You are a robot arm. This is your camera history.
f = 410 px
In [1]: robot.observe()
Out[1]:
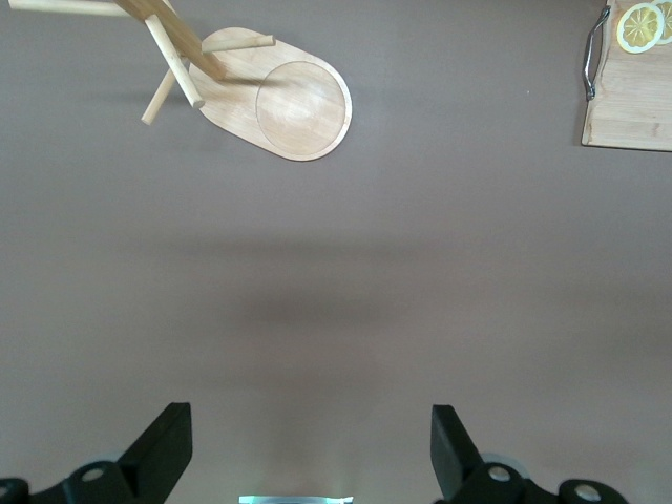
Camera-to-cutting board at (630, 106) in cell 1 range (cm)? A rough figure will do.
56 centimeters

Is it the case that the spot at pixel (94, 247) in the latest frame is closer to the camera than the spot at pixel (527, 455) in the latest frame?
Yes

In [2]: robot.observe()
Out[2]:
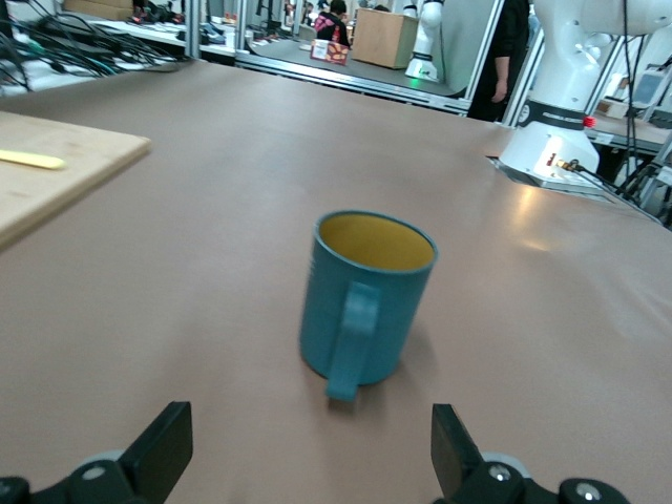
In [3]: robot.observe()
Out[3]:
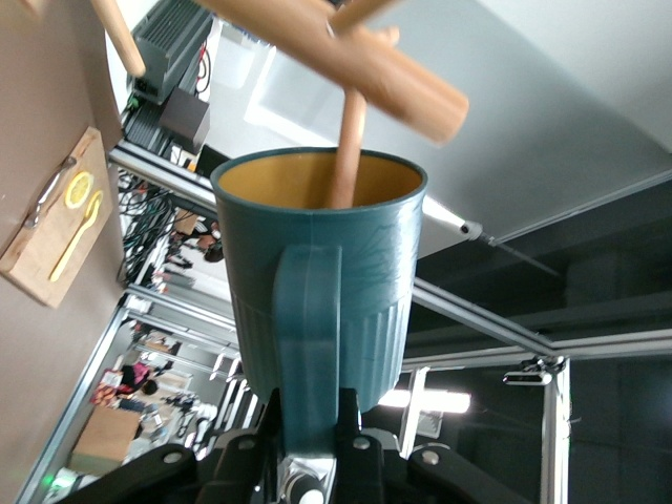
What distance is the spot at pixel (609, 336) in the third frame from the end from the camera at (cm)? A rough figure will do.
66 centimeters

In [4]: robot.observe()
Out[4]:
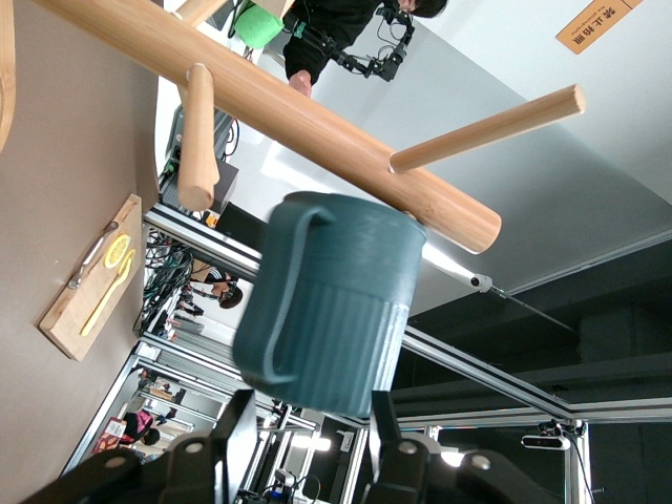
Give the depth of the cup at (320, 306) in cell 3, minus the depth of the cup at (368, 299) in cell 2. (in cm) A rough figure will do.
-12 centimeters

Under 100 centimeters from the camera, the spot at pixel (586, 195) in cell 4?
No

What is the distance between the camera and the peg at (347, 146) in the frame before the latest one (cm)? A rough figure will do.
17 centimeters

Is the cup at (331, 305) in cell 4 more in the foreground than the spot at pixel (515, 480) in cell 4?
No

